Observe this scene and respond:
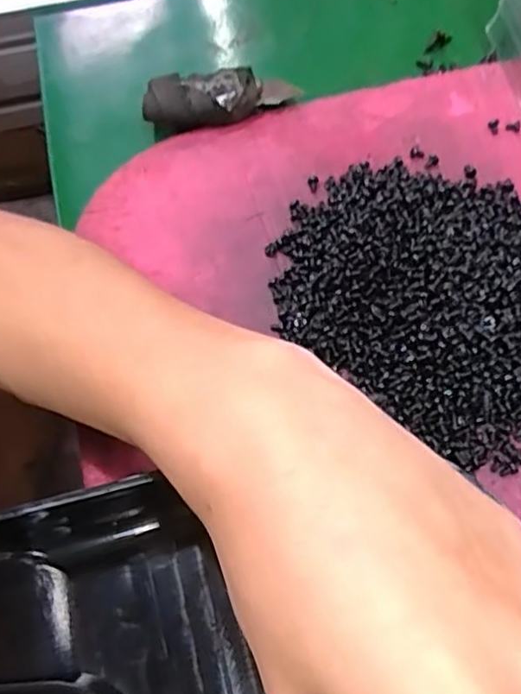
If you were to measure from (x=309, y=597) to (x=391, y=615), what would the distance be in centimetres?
1.8

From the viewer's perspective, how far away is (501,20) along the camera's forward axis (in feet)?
1.035

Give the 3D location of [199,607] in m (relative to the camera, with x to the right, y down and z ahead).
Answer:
(-0.021, 0.092, 0.220)

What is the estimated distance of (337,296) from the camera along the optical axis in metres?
0.259

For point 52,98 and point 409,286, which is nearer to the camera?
point 409,286

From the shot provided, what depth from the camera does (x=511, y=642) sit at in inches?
5.36

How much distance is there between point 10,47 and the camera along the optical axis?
1.229 ft

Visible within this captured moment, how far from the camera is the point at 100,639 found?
0.710ft

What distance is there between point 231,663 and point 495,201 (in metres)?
0.215

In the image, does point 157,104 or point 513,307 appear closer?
point 513,307

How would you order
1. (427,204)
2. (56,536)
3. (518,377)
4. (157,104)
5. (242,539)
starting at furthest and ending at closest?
(157,104) → (427,204) → (518,377) → (56,536) → (242,539)

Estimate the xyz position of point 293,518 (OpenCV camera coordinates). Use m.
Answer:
(0.008, 0.039, 0.144)

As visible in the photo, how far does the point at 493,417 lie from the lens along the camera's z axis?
243 millimetres

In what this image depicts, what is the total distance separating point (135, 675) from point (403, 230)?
19.8cm

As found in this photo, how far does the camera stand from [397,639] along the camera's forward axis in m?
0.133

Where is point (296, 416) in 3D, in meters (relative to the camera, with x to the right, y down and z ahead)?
(0.009, 0.017, 0.153)

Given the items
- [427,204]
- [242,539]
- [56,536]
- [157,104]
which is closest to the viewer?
[242,539]

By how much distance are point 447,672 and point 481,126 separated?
0.820ft

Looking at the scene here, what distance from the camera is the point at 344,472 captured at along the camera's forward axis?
14.7 centimetres

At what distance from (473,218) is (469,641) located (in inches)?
7.28

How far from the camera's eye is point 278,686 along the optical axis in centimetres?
15.2

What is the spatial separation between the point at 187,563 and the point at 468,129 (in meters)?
0.229

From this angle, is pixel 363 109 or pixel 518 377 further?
pixel 363 109
